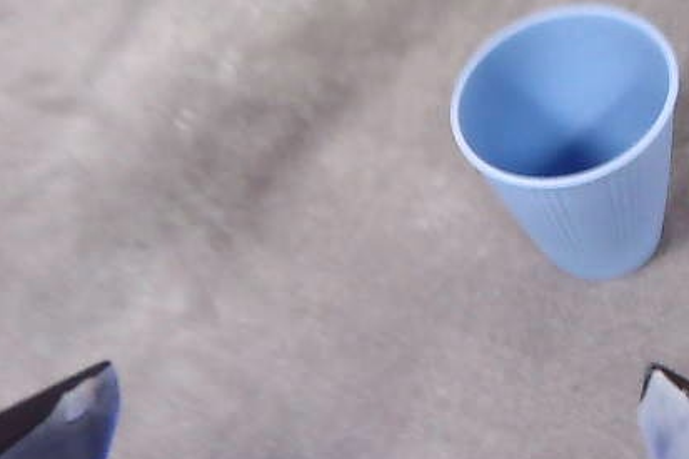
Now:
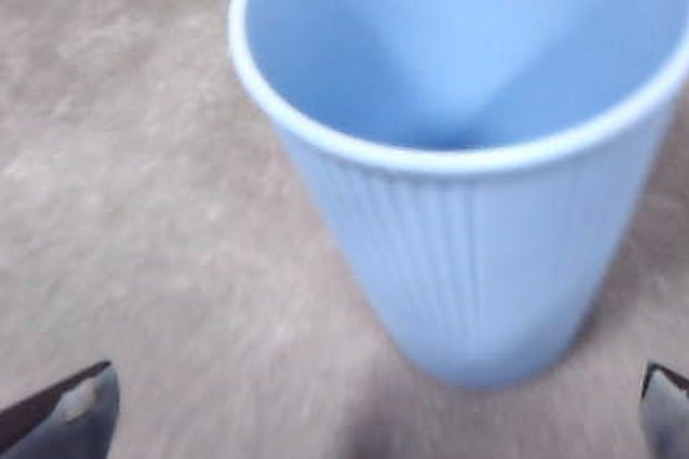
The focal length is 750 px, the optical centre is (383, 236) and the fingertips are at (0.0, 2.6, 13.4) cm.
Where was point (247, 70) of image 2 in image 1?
[459, 140]
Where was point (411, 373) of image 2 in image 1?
[556, 271]
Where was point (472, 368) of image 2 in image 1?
[589, 270]
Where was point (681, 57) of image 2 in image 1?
[665, 112]
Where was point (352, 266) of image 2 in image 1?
[515, 218]
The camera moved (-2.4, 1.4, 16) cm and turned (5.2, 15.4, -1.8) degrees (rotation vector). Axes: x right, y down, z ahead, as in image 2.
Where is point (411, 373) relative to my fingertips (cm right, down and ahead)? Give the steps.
Same point in image 1: (556, 271)
Lens distortion: small
Without the rotation = (556, 271) rotated by (-5.2, -15.4, 1.8) degrees = (350, 341)
Parallax in x = 350 − 411 = -61 px
Pixels from centre = 350 − 383 = -33 px
Depth = (focal length × move right − pixels from centre × move ahead) / parallax = (750 × (-2.4) − (-33) × 16) / (-61) = (-1800 − (-528)) / (-61) = -1272 / (-61) = 20.9 cm
Right of the camera = (x − centre x) × depth / focal length = (411 − 383) × 20.9 / 750 = 0.8 cm
Down from the camera = (y − centre y) × depth / focal length = (373 − 236) × 20.9 / 750 = 3.8 cm
Offset = (right, down, depth) − fingertips = (0.8, 3.8, 20.9) − (0.0, 2.6, 13.4) = (0.8, 1.2, 7.5) cm
Is that point where the fingertips would close? no
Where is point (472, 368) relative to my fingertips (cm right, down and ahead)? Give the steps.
Same point in image 1: (589, 270)
Lens distortion: small
Without the rotation = (589, 270) rotated by (-5.2, -15.4, 1.8) degrees = (381, 340)
Parallax in x = 381 − 472 = -91 px
Pixels from centre = 381 − 383 = -2 px
Depth = (focal length × move right − pixels from centre × move ahead) / parallax = (750 × (-2.4) − (-2) × 16) / (-91) = (-1800 − (-32)) / (-91) = -1768 / (-91) = 19.4 cm
Right of the camera = (x − centre x) × depth / focal length = (472 − 383) × 19.4 / 750 = 2.3 cm
Down from the camera = (y − centre y) × depth / focal length = (368 − 236) × 19.4 / 750 = 3.4 cm
Offset = (right, down, depth) − fingertips = (2.3, 3.4, 19.4) − (0.0, 2.6, 13.4) = (2.3, 0.8, 6.0) cm
Is that point where the fingertips would close? no
